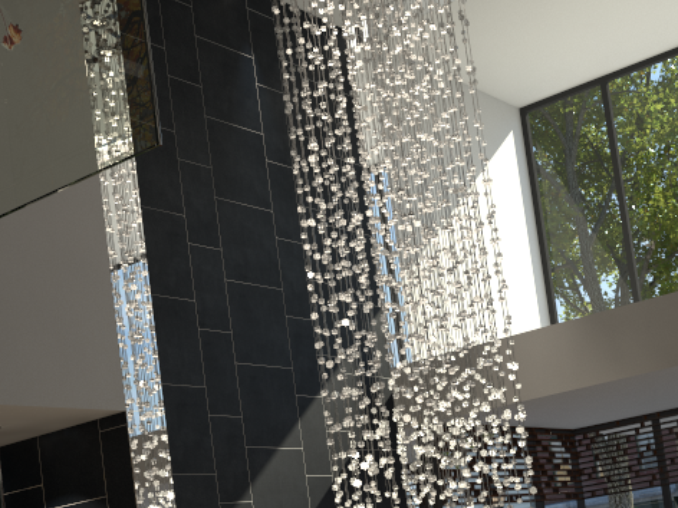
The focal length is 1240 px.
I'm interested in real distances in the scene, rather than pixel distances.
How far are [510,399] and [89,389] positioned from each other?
329 cm

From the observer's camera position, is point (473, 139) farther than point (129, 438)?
Yes

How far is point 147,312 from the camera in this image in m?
7.70

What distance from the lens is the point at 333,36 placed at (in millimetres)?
7823

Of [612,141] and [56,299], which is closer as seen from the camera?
[56,299]

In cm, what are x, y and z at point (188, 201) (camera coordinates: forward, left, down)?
(826, 95, -31)

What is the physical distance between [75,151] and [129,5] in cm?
23

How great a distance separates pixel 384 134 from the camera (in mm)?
7697

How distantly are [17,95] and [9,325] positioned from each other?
16.5ft

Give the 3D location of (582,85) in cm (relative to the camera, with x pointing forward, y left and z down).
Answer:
(1173, -226, -153)

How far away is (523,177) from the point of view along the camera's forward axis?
11.9 metres

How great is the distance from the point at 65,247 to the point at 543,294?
217 inches

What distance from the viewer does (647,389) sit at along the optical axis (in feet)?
30.2

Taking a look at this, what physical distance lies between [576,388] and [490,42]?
132 inches

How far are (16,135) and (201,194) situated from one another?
20.7 feet

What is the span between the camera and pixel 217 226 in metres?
8.41

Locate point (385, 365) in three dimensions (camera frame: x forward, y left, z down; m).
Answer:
(9.42, -0.35, 0.84)

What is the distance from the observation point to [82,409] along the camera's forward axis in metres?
7.14

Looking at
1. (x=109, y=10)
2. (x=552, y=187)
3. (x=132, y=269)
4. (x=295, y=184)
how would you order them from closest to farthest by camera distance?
1. (x=109, y=10)
2. (x=132, y=269)
3. (x=295, y=184)
4. (x=552, y=187)

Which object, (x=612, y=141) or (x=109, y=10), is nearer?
(x=109, y=10)

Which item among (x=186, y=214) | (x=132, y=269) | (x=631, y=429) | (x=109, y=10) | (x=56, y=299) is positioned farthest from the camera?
(x=631, y=429)

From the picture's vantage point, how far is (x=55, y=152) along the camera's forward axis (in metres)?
2.02

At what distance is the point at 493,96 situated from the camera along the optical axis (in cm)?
1180
